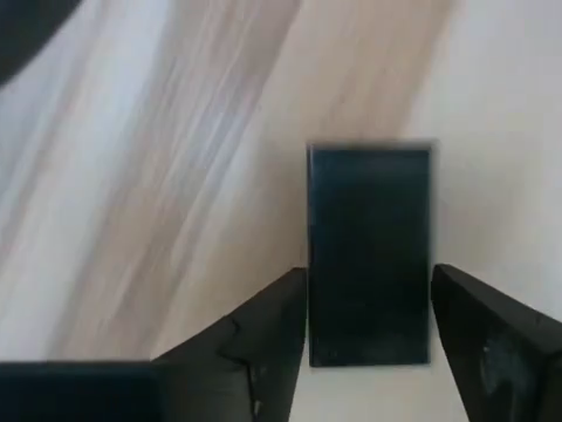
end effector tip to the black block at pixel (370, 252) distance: 0.011 meters.
